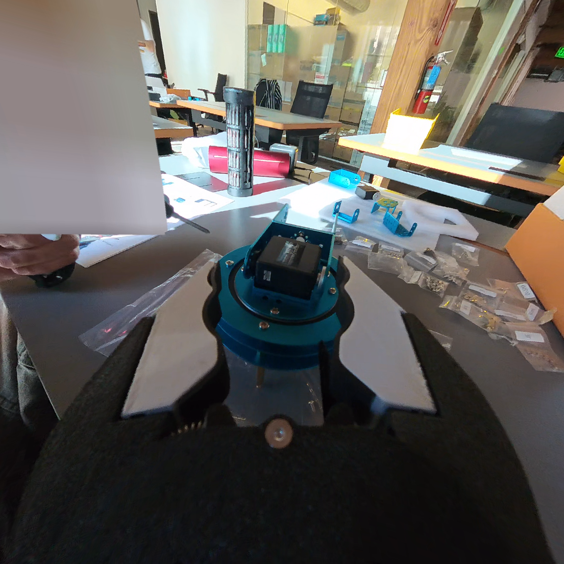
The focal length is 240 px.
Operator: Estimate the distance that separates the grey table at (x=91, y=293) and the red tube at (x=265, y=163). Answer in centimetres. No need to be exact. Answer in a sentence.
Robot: From the grey table at (x=91, y=293) to the red tube at (x=265, y=163) it is 49cm.
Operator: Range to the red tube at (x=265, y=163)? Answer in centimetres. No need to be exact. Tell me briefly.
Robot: The depth of the red tube at (x=265, y=163) is 59cm.
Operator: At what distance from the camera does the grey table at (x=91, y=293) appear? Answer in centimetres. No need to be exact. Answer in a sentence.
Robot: Relative to the camera, the grey table at (x=91, y=293) sits at a depth of 25cm.
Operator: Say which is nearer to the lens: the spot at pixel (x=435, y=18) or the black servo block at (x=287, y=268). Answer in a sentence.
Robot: Looking at the spot at pixel (x=435, y=18) and the black servo block at (x=287, y=268), the camera sits closer to the black servo block at (x=287, y=268).
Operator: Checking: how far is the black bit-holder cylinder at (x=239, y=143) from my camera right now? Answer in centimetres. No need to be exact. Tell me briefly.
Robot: The black bit-holder cylinder at (x=239, y=143) sits 44cm from the camera.
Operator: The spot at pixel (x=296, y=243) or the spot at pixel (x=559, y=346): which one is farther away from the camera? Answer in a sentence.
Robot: In terms of distance to the camera, between the spot at pixel (x=296, y=243) and the spot at pixel (x=559, y=346) the larger belongs to the spot at pixel (x=559, y=346).
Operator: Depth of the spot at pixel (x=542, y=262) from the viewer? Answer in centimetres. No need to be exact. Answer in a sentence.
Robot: The spot at pixel (x=542, y=262) has a depth from the camera of 34cm.
